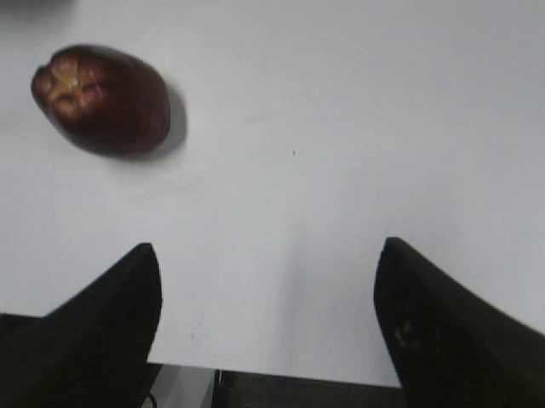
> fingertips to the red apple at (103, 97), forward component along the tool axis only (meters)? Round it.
about 0.15 meters
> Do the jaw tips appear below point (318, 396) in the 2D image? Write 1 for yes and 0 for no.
0
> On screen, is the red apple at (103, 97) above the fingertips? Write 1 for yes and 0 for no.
1
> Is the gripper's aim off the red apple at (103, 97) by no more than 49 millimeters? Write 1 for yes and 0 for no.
0
